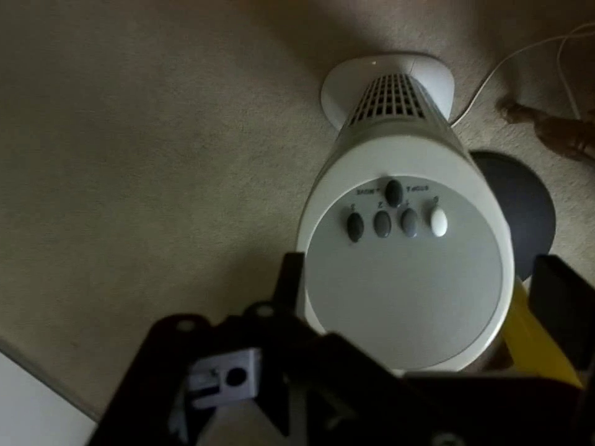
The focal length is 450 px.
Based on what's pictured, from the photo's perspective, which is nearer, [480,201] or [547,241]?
[480,201]

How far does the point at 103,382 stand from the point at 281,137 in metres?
0.918

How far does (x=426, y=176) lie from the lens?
288 mm

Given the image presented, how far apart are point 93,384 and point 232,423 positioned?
42.5cm

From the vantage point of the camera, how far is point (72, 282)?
1.256m

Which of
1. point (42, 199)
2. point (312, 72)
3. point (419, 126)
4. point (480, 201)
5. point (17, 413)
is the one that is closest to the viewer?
point (480, 201)

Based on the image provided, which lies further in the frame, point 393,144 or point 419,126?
point 419,126

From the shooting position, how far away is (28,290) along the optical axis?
1289 millimetres

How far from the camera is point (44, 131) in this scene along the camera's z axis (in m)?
1.107

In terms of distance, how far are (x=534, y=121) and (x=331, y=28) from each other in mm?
436

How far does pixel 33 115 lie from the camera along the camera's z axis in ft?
3.598

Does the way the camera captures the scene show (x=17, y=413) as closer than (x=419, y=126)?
No

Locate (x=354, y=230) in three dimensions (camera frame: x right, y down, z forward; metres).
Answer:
(0.038, 0.005, 0.299)

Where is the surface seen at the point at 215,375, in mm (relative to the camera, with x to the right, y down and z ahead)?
(-20, 38, 113)

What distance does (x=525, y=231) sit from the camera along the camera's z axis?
98.3 cm

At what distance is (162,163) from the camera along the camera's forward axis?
42.88 inches

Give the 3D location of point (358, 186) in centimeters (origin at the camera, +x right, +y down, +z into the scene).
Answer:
(4.1, -2.4, 29.9)

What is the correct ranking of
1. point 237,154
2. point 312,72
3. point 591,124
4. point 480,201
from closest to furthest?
point 480,201 < point 591,124 < point 312,72 < point 237,154

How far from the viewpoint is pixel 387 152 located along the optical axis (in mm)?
293

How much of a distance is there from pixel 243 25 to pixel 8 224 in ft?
2.603

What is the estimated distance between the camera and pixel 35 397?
134.6 centimetres

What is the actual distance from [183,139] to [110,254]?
1.239ft

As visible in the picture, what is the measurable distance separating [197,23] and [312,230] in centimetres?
80.4
